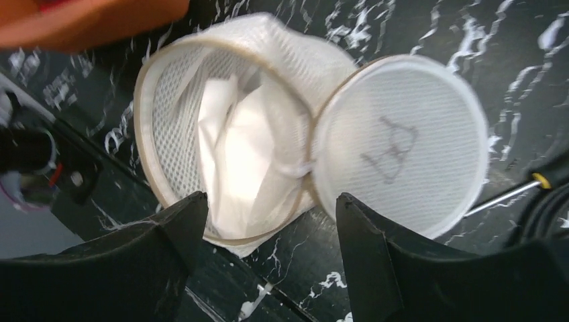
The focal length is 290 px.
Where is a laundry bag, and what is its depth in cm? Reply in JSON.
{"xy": [275, 127], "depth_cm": 22.0}
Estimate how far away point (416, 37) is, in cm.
27.8
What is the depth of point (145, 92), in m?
0.227
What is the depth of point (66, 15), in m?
0.278
